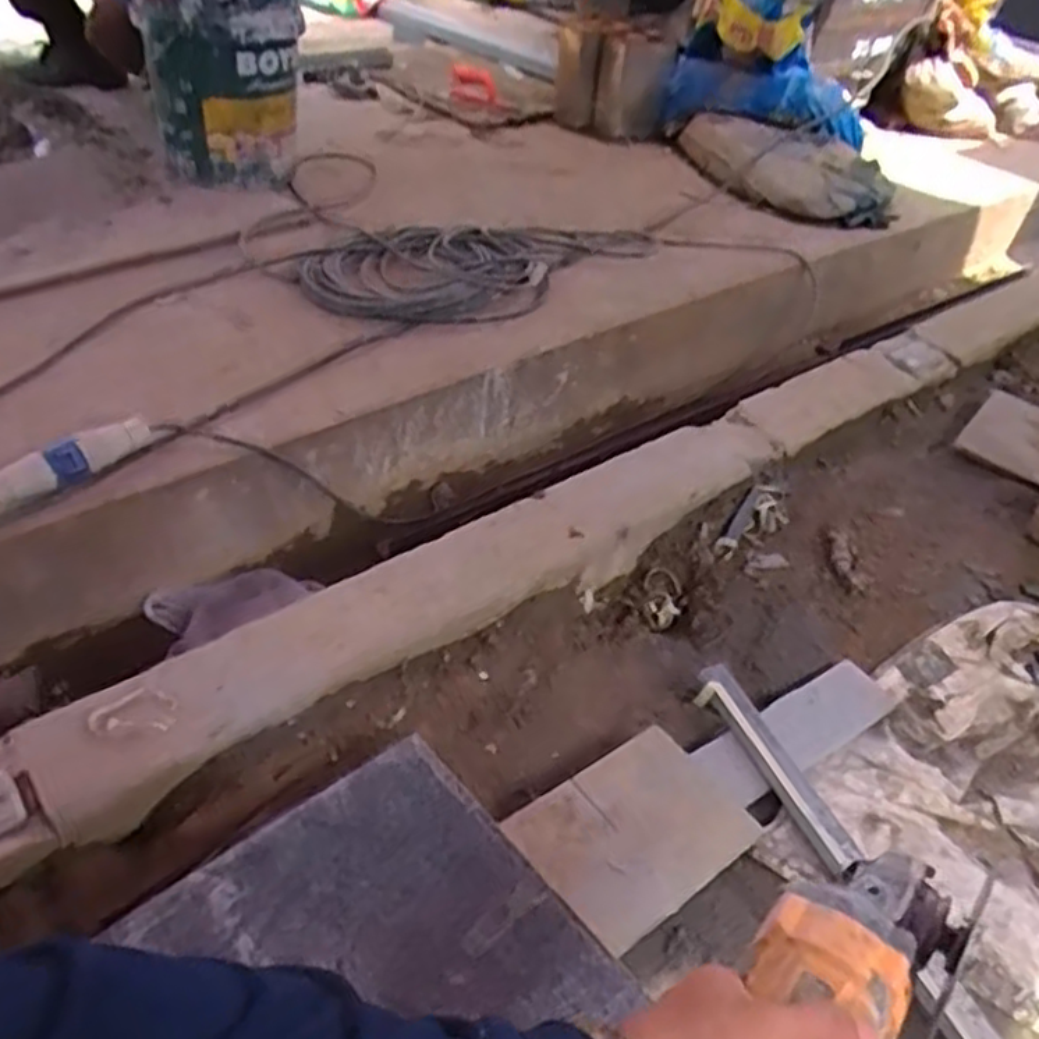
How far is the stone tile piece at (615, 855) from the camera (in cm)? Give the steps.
Edges: (558, 896), (703, 769)
Real size ≈ 16.7 cm
Size in pixels = √((703 − 558)² + (896 − 769)²) = 193 px
Focal length ≈ 900 px
Distance = focal length × real size ÷ size in pixels = 900 × 16.7 ÷ 193 = 77.9 cm
